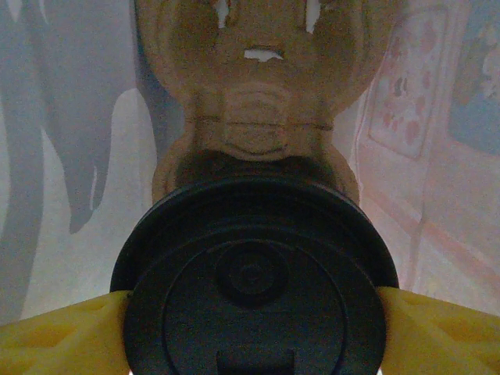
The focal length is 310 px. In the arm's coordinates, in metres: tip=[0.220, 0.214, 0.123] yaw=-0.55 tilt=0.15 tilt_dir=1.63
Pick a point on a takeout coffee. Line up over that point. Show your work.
Takeout coffee: pixel (251, 266)
Spot straight below the gripper: (254, 303)
Offset right in the picture ≈ 0.001 m
Offset up in the picture ≈ 0.022 m
Picture right, in the arm's axes = (cos(yaw), sin(yaw)) = (cos(-0.55), sin(-0.55)) = (0.853, -0.523)
Picture up, in the arm's axes = (-sin(yaw), cos(yaw)) = (0.523, 0.853)
Move = offset right * picture right + offset up * picture up = 0.001 * (0.853, -0.523) + 0.022 * (0.523, 0.853) = (0.012, 0.018) m
New position = tip + move = (0.220, 0.214) + (0.012, 0.018) = (0.232, 0.232) m
Length of the move = sqrt(0.012^2 + 0.018^2) = 0.022 m
Already lined up (within 0.02 m)? 0.022 >= 0.02, so no
